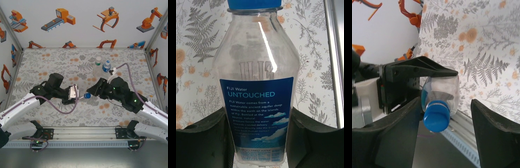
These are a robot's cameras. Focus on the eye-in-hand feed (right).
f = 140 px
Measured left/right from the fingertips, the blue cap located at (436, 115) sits 1.1 centimetres to the left.
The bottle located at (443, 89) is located 4.7 centimetres from the end effector's fingertips.
